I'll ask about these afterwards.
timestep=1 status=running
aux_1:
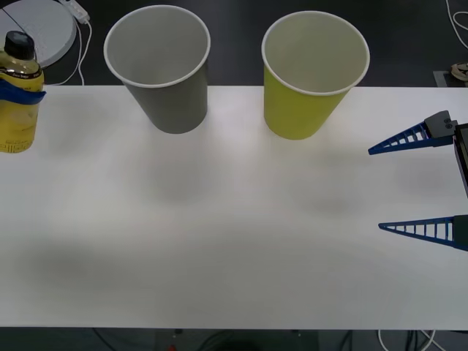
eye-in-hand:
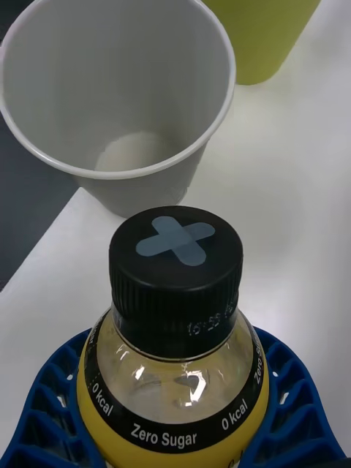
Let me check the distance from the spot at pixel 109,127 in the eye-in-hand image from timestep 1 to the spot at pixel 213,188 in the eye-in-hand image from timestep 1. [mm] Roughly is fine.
192 mm
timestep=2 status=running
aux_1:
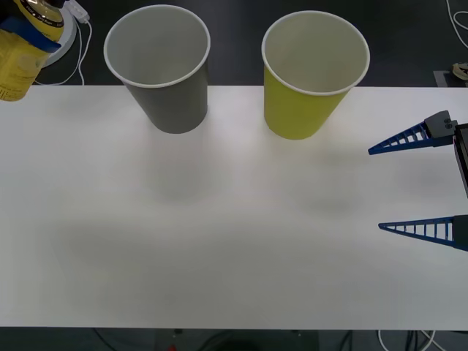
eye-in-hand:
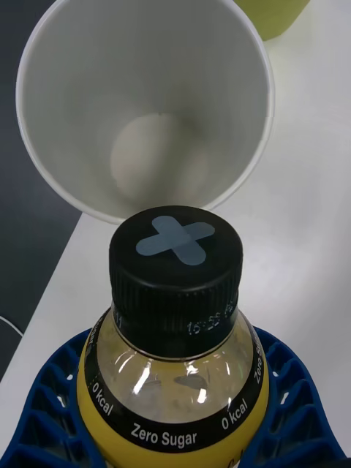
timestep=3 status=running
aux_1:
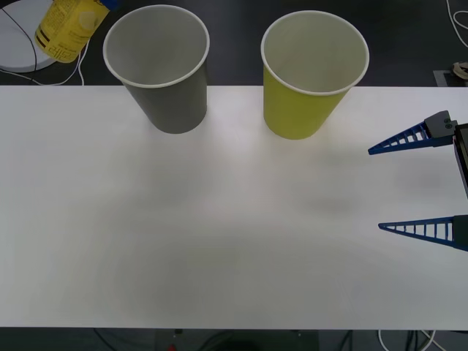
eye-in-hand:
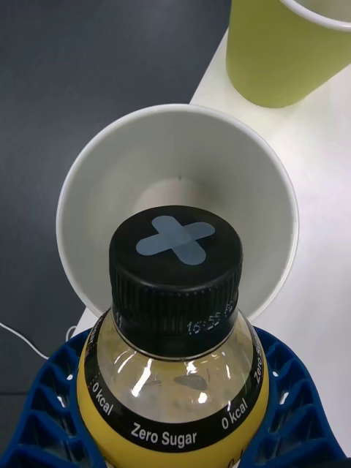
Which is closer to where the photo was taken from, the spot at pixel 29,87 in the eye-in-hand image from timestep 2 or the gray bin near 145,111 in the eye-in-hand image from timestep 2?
The spot at pixel 29,87 in the eye-in-hand image from timestep 2
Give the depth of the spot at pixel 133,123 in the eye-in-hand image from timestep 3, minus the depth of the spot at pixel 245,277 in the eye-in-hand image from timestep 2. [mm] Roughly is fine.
-213 mm
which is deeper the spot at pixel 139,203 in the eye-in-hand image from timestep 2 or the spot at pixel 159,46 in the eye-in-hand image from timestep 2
The spot at pixel 139,203 in the eye-in-hand image from timestep 2
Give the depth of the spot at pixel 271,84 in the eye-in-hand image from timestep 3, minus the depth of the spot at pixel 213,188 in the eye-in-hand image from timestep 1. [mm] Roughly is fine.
-84 mm
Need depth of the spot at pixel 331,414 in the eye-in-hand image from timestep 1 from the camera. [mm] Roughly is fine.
397 mm
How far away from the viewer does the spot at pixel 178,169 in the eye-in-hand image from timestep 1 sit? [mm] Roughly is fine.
253 mm
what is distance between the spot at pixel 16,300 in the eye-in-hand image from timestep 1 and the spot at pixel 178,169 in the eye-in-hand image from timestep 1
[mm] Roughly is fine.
328 mm
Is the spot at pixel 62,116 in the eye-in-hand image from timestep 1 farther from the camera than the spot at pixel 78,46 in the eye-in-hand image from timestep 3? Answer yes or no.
No
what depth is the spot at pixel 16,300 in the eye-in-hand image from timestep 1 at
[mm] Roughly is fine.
421 mm
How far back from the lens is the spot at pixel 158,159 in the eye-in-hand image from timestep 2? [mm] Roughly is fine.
457 mm
